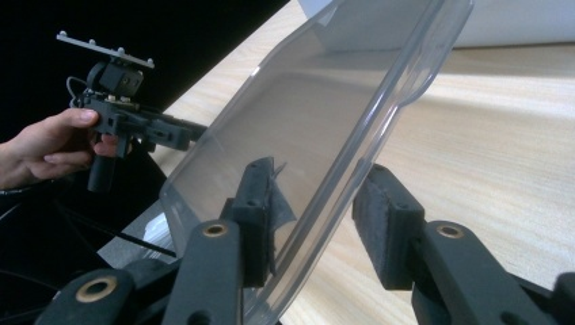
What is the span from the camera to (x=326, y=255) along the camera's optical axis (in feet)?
0.615

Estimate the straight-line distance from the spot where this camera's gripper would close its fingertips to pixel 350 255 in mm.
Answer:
88

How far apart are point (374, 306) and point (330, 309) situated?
0.083 ft

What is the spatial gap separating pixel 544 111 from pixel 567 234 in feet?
0.263

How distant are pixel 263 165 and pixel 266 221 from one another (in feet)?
0.095

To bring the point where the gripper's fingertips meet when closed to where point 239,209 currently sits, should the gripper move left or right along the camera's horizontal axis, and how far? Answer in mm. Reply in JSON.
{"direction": "left", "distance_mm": 21}

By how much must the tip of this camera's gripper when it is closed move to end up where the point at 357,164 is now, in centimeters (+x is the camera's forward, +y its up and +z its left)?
(-1.3, 0.6, -1.5)

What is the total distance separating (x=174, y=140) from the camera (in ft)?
0.989

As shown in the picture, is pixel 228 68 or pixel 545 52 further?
pixel 228 68

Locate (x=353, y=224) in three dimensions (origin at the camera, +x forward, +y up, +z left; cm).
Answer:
(19.2, -4.0, -4.3)

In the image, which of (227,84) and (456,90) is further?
(227,84)

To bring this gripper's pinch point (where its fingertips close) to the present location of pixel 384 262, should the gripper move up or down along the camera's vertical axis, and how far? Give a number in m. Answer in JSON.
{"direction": "down", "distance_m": 0.020}

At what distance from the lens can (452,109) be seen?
210 millimetres

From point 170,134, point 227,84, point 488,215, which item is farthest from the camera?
point 227,84

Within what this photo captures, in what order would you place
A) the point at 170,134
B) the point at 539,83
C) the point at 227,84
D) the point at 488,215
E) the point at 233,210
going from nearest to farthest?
the point at 233,210 < the point at 488,215 < the point at 539,83 < the point at 170,134 < the point at 227,84

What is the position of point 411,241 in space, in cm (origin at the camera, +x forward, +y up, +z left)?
(7.3, -2.0, -3.1)

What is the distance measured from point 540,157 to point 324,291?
14.0 centimetres

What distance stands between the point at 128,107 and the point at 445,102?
311 mm

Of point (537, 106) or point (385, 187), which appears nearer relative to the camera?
point (385, 187)

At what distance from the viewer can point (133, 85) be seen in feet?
1.163

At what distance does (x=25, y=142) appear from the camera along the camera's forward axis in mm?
314

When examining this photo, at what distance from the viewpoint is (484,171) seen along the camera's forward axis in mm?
169

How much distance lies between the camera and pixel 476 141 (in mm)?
184

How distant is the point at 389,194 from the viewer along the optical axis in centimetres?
8.0

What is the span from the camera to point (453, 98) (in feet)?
0.708

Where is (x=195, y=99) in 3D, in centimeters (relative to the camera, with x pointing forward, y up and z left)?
(52.3, 11.2, 16.2)

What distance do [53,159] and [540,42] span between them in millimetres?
458
